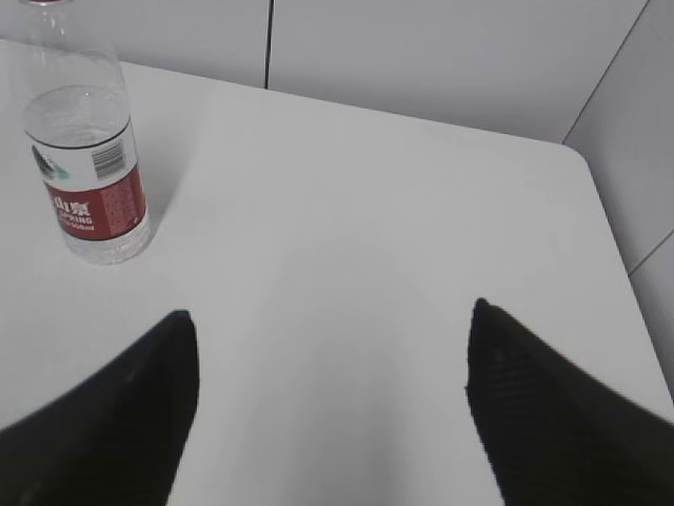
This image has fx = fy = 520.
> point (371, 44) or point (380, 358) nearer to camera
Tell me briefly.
Point (380, 358), it seems.
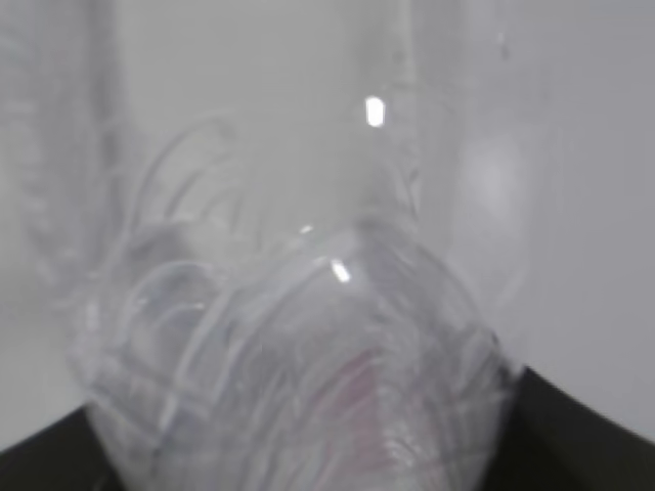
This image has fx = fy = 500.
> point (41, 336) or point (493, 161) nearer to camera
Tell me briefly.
Point (41, 336), it seems.
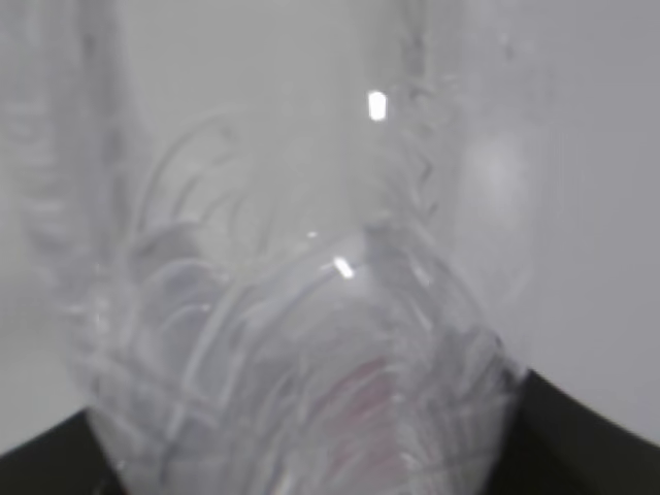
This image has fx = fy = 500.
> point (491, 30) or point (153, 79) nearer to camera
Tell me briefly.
Point (153, 79), it seems.
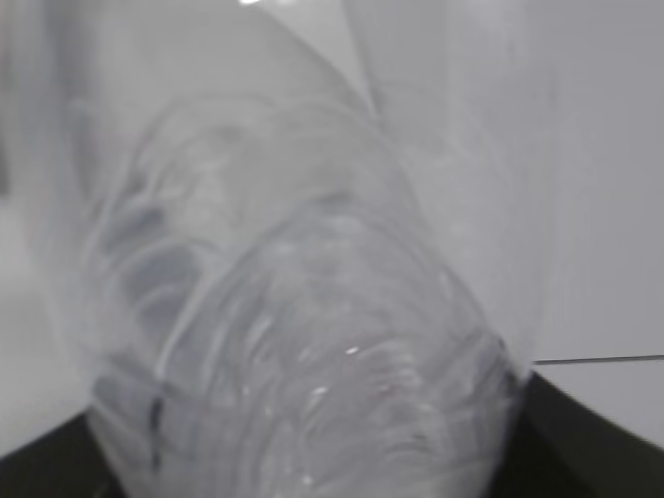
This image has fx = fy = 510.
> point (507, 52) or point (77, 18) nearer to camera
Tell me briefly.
Point (77, 18), it seems.
